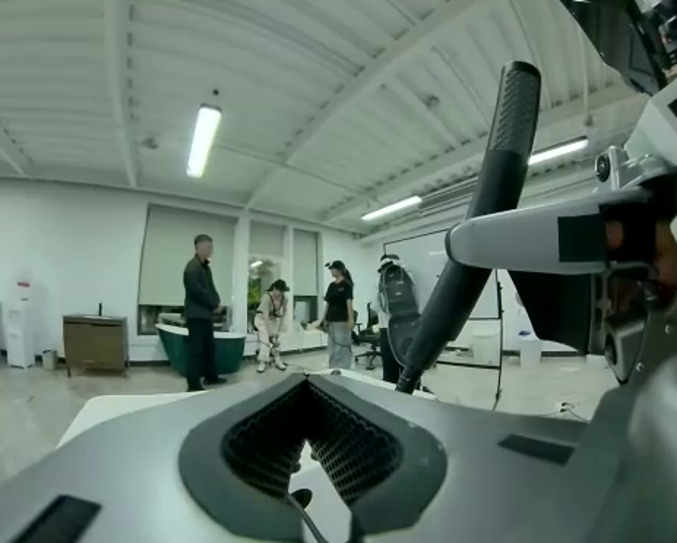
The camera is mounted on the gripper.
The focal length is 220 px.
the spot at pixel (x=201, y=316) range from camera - 190 cm
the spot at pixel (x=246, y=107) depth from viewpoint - 165 cm
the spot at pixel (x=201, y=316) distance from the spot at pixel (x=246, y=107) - 210 cm
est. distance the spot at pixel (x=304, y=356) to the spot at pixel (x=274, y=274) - 161 cm
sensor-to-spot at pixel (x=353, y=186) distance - 342 cm
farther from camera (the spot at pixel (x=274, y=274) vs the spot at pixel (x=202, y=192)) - the spot at pixel (x=274, y=274)
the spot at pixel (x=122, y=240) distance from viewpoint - 227 cm
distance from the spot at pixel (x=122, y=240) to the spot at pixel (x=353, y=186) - 367 cm
